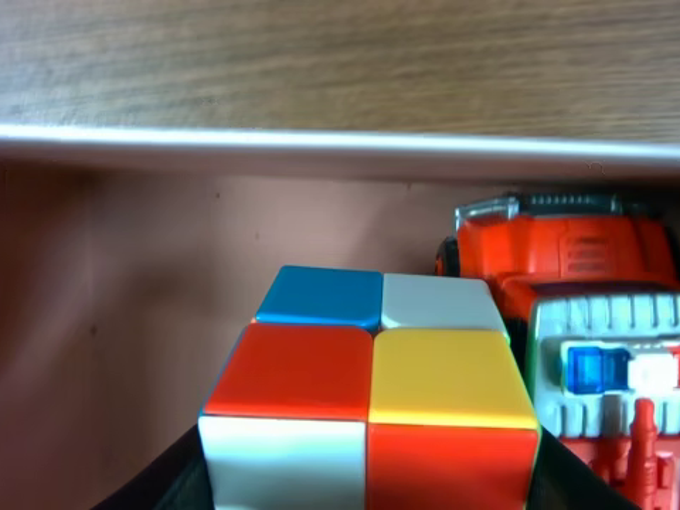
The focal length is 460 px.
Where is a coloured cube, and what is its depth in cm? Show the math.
Pixel: (316, 296)
Edges: (268, 293), (380, 301)
Span in pixels = sqrt((380 - 268)^2 + (301 - 293)^2) = 112 px
Real span: about 2.4 cm
Depth = focal length * real span / span in pixels = 460 * 2.4 / 112 = 9.9 cm
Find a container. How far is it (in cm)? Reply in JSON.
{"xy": [112, 234], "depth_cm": 16.3}
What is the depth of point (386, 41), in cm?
15.2
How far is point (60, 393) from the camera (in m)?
0.17
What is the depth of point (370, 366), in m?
0.08
